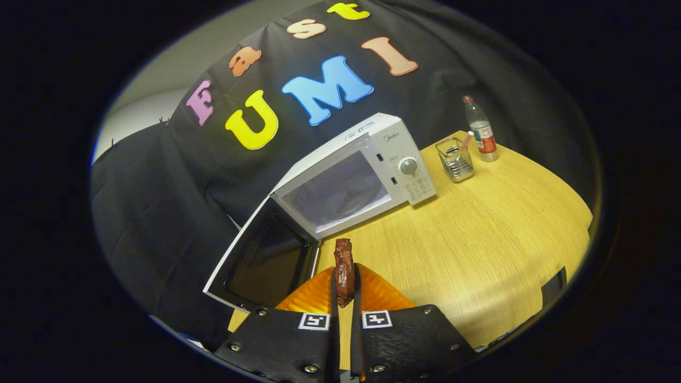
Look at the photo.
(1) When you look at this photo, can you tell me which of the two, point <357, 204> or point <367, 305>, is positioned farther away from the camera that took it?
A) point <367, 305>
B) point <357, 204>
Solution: B
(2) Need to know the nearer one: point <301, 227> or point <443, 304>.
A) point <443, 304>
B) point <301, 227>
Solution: A
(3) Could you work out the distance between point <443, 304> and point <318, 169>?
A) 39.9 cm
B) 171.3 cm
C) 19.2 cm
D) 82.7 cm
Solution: A
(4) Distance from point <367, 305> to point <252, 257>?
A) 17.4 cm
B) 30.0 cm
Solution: B
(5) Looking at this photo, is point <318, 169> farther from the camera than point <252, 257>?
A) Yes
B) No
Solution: A
